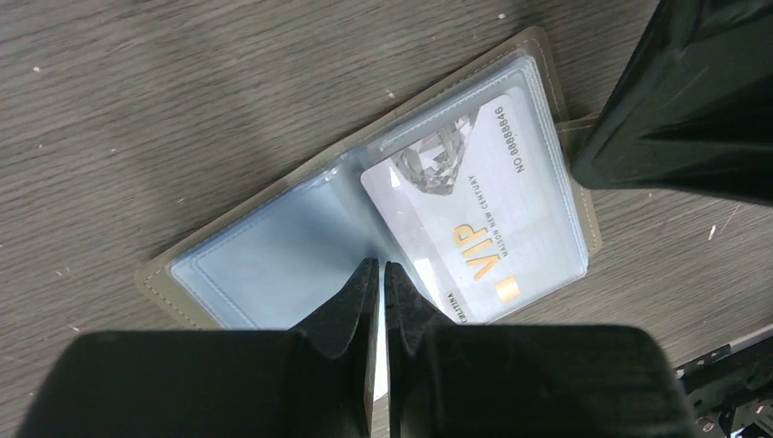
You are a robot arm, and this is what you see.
What does the white VIP credit card measure across? No need to be exact.
0.07 m

what depth is the white VIP credit card at
No need to be exact.
0.14 m

